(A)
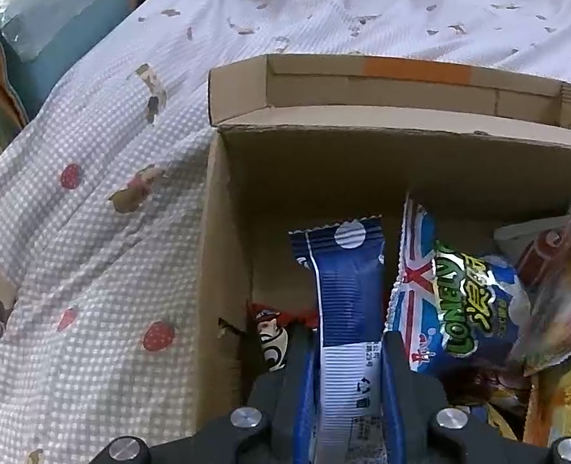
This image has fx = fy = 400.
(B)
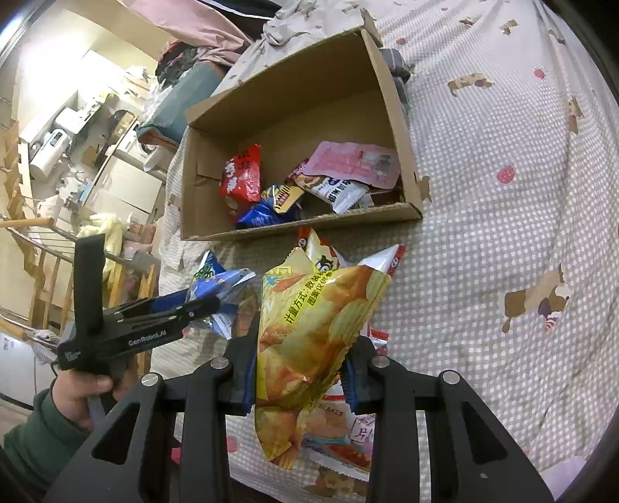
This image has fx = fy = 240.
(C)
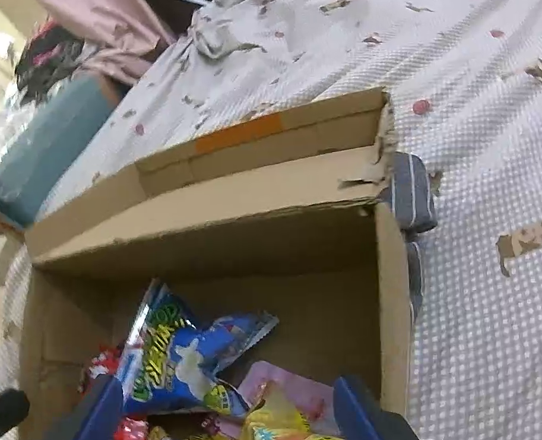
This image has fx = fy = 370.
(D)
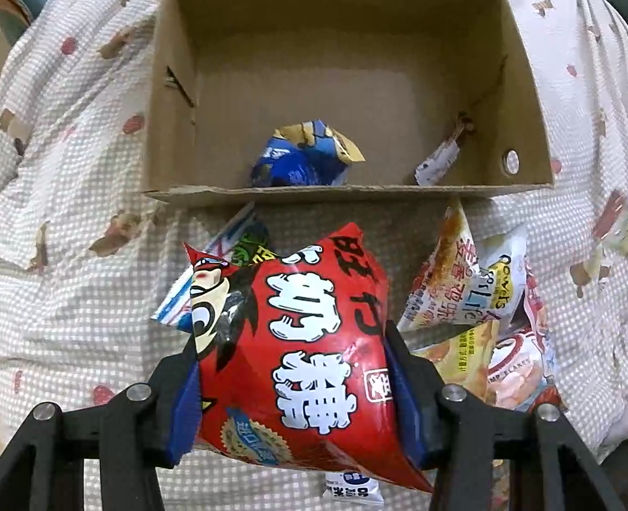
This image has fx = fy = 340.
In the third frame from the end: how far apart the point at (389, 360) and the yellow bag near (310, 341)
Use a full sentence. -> The distance of the point at (389, 360) from the yellow bag near (310, 341) is about 3.0 cm.
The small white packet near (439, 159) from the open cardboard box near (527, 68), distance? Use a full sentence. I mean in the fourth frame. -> As the crow flies, the small white packet near (439, 159) to the open cardboard box near (527, 68) is 11.7 cm.
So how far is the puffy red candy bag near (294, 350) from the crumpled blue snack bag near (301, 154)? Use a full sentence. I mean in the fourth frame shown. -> The puffy red candy bag near (294, 350) and the crumpled blue snack bag near (301, 154) sit about 17.8 cm from each other.
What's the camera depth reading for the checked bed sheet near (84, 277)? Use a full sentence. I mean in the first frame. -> The z-distance from the camera to the checked bed sheet near (84, 277) is 30.4 cm.
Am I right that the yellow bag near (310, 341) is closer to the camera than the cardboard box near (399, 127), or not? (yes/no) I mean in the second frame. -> yes
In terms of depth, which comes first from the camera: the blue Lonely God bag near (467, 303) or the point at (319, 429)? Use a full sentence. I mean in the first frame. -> Of the point at (319, 429) and the blue Lonely God bag near (467, 303), the one nearer the lens is the point at (319, 429).
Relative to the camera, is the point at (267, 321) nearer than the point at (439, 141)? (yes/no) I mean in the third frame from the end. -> yes
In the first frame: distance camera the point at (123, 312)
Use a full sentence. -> The depth of the point at (123, 312) is 28.2 cm.
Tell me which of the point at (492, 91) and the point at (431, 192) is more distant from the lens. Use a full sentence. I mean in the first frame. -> Measured from the camera, the farther of the point at (492, 91) and the point at (431, 192) is the point at (492, 91).
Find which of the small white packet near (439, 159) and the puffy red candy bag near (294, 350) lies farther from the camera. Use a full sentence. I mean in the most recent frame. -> Comparing the puffy red candy bag near (294, 350) and the small white packet near (439, 159), the more distant object is the small white packet.
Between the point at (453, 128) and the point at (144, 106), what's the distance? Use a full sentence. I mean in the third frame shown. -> The Euclidean distance from the point at (453, 128) to the point at (144, 106) measures 56.4 cm.
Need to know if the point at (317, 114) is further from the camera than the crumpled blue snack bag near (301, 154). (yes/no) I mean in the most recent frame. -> yes
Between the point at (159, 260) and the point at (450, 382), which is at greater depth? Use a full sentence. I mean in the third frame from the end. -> Checking the point at (159, 260) against the point at (450, 382), the farther from the camera turns out to be the point at (159, 260).
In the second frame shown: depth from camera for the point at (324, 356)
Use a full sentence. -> The camera is separated from the point at (324, 356) by 7.9 cm.
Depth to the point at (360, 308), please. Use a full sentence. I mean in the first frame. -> The point at (360, 308) appears at a camera distance of 10.9 cm.
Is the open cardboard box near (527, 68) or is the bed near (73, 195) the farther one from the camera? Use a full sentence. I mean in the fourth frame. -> Of the open cardboard box near (527, 68) and the bed near (73, 195), the camera is farther from the bed.
